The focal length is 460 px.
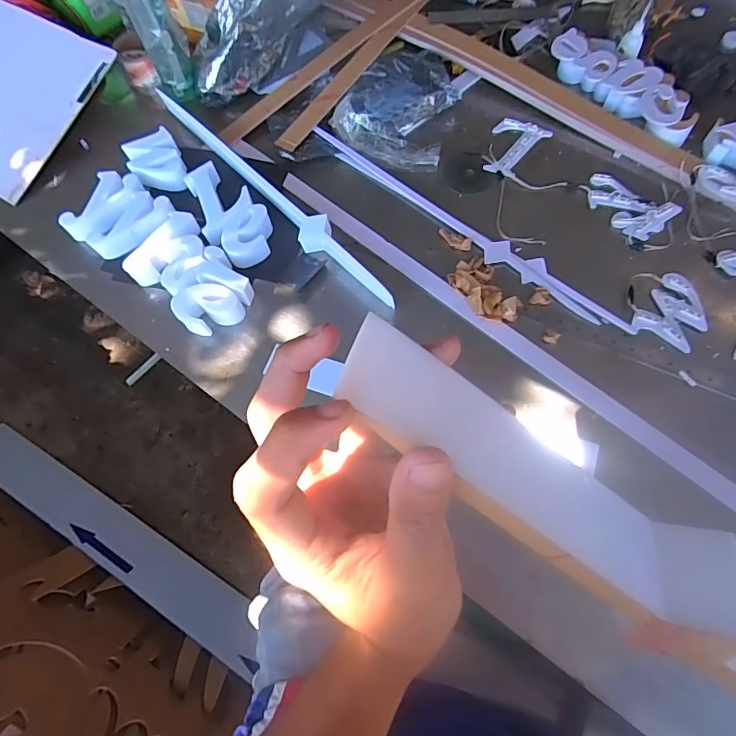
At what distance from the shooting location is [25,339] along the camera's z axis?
5.334 ft

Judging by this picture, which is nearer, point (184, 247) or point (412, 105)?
point (184, 247)

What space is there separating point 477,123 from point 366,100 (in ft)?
0.671

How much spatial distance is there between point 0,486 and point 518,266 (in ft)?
4.965

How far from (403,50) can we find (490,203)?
1.202 feet

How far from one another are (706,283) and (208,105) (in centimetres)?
91.2

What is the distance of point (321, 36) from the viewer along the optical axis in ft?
3.076

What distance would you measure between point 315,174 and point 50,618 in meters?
1.125

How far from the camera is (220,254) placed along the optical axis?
2.308 feet

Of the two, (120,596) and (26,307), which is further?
(26,307)

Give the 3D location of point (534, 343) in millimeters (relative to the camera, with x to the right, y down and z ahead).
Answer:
(236, -34, 659)

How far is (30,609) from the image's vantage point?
3.401ft

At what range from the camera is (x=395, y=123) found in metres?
0.827

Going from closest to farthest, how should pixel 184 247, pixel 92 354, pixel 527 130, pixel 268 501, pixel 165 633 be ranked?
pixel 268 501
pixel 184 247
pixel 527 130
pixel 165 633
pixel 92 354

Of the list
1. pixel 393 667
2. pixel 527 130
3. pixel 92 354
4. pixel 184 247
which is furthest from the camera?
pixel 92 354

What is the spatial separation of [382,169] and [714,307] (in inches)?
22.11

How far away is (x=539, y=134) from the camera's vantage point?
2.675 ft

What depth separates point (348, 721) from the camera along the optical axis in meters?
0.234

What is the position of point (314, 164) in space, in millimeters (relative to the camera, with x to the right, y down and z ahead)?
(-95, -359, 814)

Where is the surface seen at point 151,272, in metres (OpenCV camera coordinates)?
(-0.328, -0.144, 0.700)

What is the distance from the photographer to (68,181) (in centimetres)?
84.9

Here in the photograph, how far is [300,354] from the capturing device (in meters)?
0.170

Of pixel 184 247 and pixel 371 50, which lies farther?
pixel 371 50
